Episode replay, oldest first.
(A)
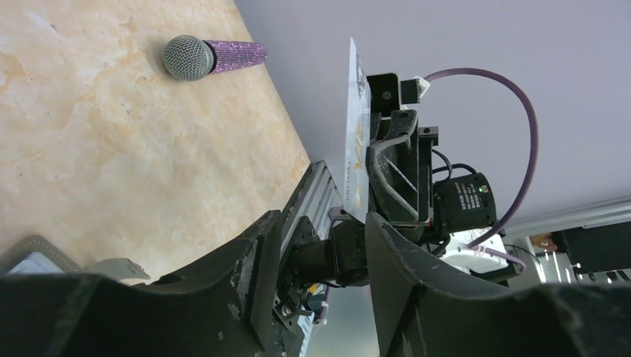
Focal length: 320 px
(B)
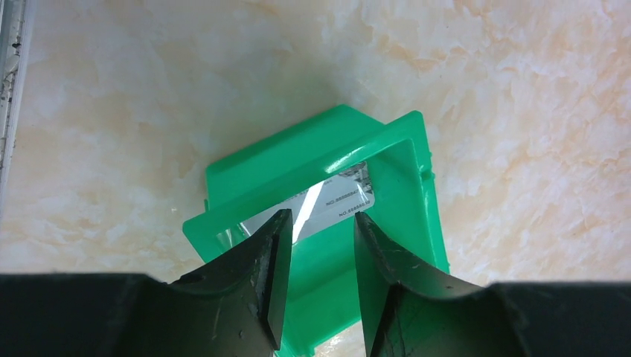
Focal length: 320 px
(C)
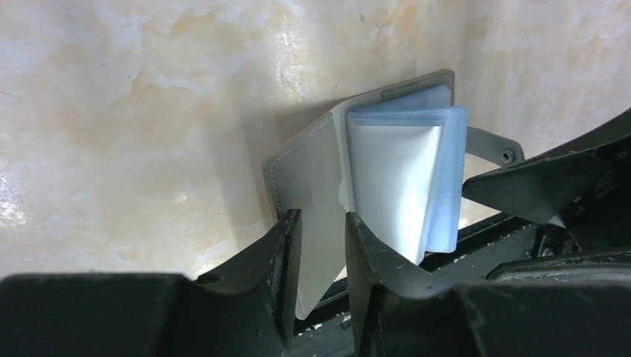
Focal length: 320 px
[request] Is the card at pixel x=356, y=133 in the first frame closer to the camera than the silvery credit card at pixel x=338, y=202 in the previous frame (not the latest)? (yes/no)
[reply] Yes.
